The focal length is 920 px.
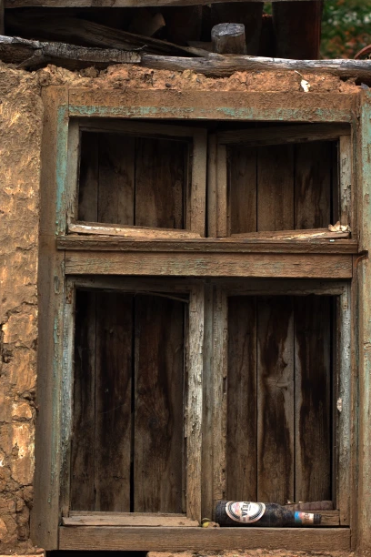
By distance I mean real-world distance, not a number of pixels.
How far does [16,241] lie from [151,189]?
0.71 m

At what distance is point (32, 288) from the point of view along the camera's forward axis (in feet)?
12.1

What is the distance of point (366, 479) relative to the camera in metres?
3.72

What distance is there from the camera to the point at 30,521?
362cm

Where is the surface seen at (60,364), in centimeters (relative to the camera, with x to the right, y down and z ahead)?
(-51, 35, 377)

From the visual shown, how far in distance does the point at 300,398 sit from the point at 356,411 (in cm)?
30

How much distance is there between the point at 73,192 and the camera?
153 inches

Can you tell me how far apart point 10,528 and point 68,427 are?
464 mm

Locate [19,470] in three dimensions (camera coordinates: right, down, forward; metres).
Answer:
(-0.65, 0.75, 3.59)

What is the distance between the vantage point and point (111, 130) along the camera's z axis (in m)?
3.97

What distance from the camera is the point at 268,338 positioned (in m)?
4.05

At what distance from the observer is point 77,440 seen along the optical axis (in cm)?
391

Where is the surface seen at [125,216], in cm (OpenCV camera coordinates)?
(-26, -27, 406)

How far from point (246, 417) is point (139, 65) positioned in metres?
1.57

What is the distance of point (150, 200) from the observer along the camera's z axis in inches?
161

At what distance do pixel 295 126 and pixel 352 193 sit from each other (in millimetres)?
381

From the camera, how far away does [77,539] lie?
146 inches

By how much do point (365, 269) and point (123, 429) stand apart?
4.04ft
